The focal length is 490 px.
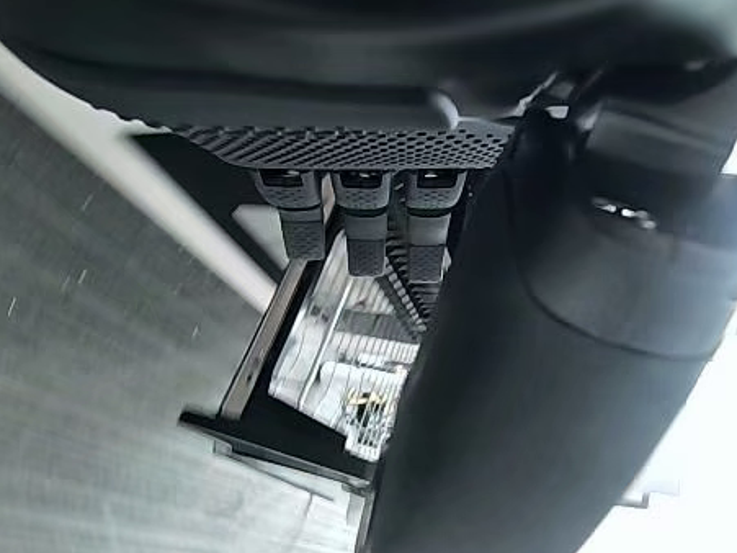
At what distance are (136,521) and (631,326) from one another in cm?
100.7

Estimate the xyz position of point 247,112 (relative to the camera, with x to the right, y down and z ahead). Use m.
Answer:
(-0.017, -0.023, 0.071)

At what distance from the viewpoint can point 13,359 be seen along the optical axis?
0.691 meters

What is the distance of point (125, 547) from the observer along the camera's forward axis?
86.9 centimetres

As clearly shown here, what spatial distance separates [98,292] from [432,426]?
2.692 ft

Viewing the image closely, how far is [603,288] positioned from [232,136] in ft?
0.219

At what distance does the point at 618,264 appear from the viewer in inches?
2.35

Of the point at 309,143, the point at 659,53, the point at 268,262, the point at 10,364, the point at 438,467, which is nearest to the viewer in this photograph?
the point at 659,53

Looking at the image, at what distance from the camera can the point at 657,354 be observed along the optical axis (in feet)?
0.202

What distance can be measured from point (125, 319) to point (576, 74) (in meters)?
0.882

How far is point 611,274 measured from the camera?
0.060 m

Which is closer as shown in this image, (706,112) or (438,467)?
(706,112)

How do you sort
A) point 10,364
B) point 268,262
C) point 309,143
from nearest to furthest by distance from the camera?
point 309,143 < point 10,364 < point 268,262

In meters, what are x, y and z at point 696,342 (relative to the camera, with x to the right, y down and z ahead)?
(0.042, 0.008, 0.060)

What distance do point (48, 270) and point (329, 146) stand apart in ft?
2.472

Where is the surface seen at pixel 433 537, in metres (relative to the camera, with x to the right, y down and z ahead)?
(0.010, 0.041, 0.078)

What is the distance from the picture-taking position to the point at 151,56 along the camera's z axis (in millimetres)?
65

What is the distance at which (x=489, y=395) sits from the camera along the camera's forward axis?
0.071 meters

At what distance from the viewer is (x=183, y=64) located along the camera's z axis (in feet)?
0.214

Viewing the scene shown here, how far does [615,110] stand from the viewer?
0.058 metres

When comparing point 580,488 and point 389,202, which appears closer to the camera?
point 580,488

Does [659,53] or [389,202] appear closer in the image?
[659,53]

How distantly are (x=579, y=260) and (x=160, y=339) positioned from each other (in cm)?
93.2
